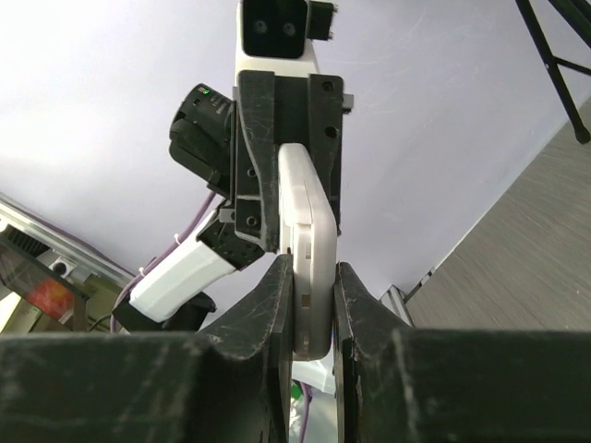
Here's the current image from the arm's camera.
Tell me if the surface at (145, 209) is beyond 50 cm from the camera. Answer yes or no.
Yes.

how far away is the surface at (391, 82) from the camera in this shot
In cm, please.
It's 70 cm away.

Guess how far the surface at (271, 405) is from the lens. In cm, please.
7 cm, roughly.

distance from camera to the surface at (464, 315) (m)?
I'd say 0.59 m.

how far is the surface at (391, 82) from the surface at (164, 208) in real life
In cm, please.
About 48 cm, straight-line.

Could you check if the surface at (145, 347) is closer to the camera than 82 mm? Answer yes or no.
Yes.

